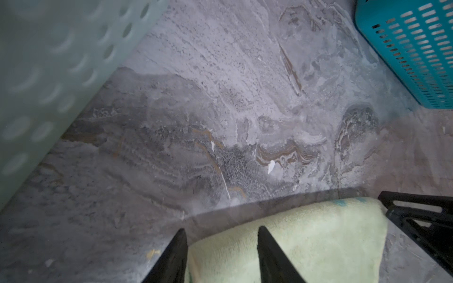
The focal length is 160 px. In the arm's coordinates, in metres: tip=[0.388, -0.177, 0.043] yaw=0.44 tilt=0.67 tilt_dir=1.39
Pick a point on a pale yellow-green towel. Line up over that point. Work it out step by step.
Pale yellow-green towel: pixel (329, 236)
Spot straight below the gripper: (203, 219)
Gap right in the picture ≈ 0.132 m
Gap up in the picture ≈ -0.031 m
Picture right, in the arm's axes = (cos(yaw), sin(yaw)) = (cos(0.44), sin(0.44)) = (0.905, 0.426)
Picture up, in the arm's axes = (-sin(yaw), cos(yaw)) = (-0.426, 0.905)
Move = gap right · picture right + gap up · picture up = 0.132 · (0.905, 0.426) + (-0.031) · (-0.426, 0.905) = (0.133, 0.028) m
Target = tip + move = (0.388, -0.177) + (0.133, 0.028) = (0.521, -0.149) m
Distance to move = √(0.133² + 0.028²) = 0.136 m
Lined up to begin with (within 0.02 m)? 0.136 ≥ 0.02, so no
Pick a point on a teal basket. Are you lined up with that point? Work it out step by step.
Teal basket: pixel (406, 28)
Spot straight below the gripper: (203, 219)
Gap right in the picture ≈ 0.238 m
Gap up in the picture ≈ 0.189 m
Picture right, in the arm's axes = (cos(yaw), sin(yaw)) = (cos(0.44), sin(0.44)) = (0.905, 0.426)
Picture up, in the arm's axes = (-sin(yaw), cos(yaw)) = (-0.426, 0.905)
Move = gap right · picture right + gap up · picture up = 0.238 · (0.905, 0.426) + 0.189 · (-0.426, 0.905) = (0.135, 0.272) m
Target = tip + move = (0.388, -0.177) + (0.135, 0.272) = (0.523, 0.095) m
Distance to move = √(0.135² + 0.272²) = 0.304 m
Lined up (within 0.02 m)? 0.304 ≥ 0.02, so no
